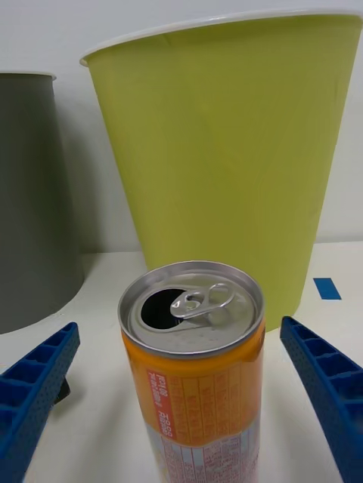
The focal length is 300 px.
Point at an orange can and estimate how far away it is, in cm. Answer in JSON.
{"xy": [193, 361], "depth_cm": 8.5}
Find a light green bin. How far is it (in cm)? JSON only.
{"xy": [227, 151], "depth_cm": 17.9}
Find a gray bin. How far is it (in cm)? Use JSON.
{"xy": [30, 197], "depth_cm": 27.5}
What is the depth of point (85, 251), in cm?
45.1
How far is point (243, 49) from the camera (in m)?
0.15
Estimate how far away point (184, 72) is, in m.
0.16
